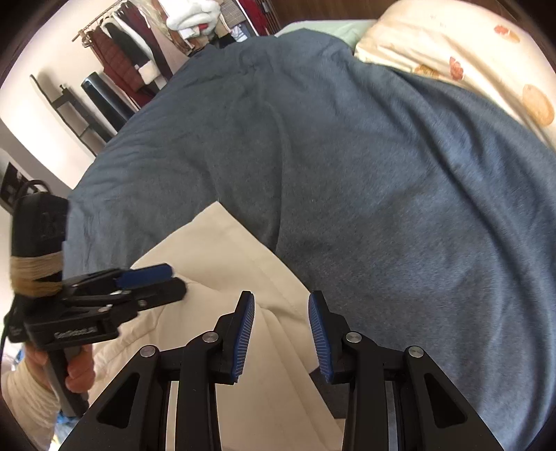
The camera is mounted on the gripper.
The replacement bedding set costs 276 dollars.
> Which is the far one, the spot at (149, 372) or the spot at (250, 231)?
spot at (250, 231)
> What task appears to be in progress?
Handling or folding a white garment.
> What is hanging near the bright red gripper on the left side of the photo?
The gripper is black, not red.
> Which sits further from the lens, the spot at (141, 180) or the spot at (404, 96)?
spot at (141, 180)
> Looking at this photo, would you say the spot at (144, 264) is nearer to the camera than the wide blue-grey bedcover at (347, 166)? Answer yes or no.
No.
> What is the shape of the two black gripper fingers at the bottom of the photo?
They are long and narrow, tapering towards their tips.
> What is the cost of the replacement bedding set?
The replacement bedding set costs 276 dollars.
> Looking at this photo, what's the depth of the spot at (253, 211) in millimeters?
221
